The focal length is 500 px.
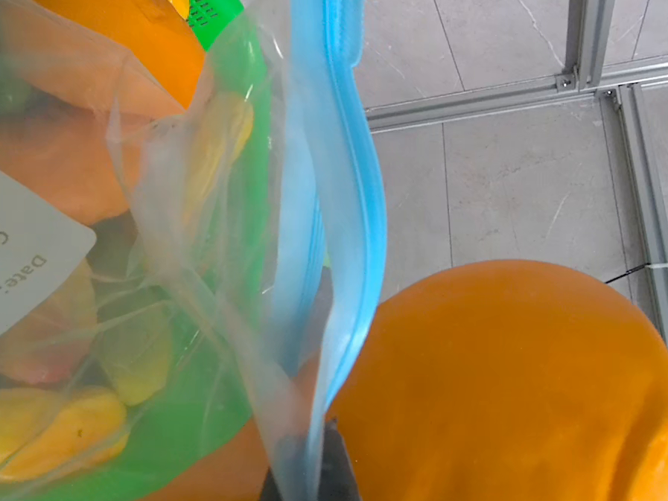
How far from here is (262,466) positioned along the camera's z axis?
0.096m

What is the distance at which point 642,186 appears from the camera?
30.23 inches

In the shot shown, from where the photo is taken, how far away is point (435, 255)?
0.894 meters

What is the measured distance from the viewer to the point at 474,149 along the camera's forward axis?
894 mm

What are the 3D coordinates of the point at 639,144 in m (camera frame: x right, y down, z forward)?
(0.464, -0.156, 0.775)

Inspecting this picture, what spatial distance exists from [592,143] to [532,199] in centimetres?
12.6

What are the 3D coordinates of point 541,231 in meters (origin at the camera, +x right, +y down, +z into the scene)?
(0.335, -0.034, 0.834)

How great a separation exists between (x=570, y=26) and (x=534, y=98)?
0.538 ft

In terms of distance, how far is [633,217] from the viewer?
78.5 centimetres

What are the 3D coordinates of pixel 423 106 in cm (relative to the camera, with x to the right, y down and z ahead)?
(16.3, -25.4, 90.9)

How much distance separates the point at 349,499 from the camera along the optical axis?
0.267ft

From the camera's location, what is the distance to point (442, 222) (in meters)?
0.898

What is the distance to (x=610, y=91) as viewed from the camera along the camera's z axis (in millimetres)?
805

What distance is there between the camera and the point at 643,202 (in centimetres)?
76.5
